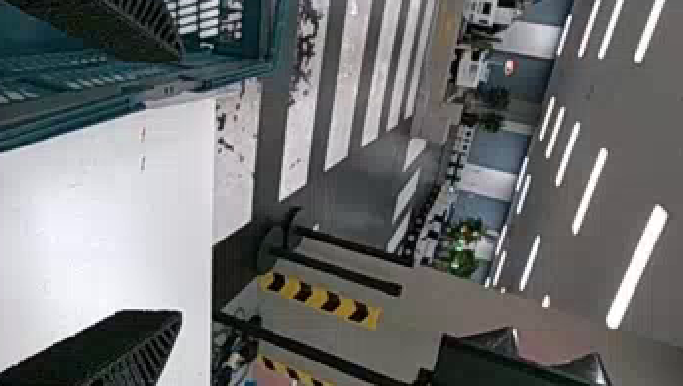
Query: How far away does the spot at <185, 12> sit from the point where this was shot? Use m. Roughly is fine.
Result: around 0.5 metres
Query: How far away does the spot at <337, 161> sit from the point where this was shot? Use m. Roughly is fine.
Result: around 3.6 metres
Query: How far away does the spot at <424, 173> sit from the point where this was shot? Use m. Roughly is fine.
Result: around 9.4 metres
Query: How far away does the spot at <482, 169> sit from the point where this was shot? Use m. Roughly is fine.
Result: around 13.9 metres
